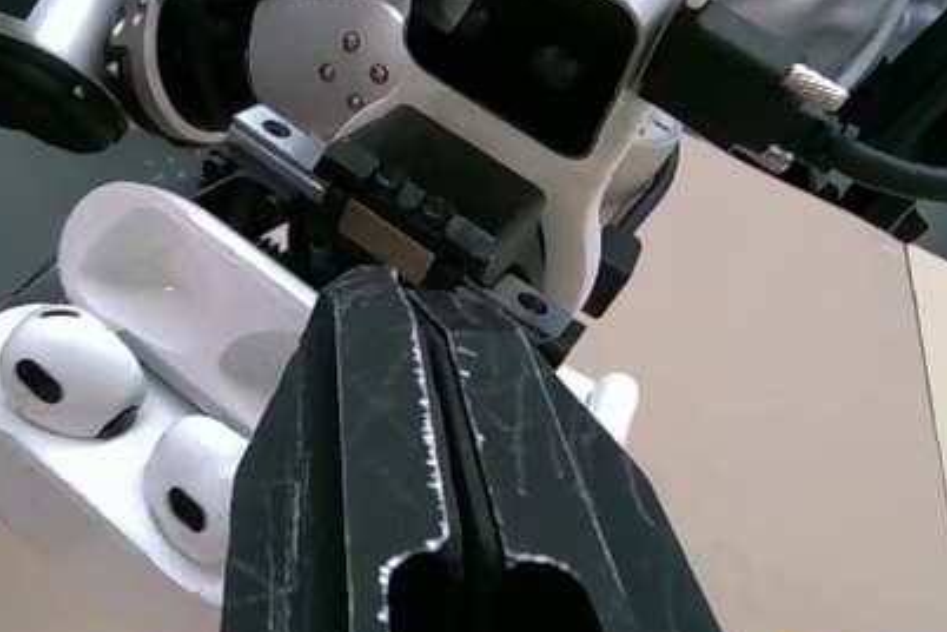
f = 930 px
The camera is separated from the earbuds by 5 inches.
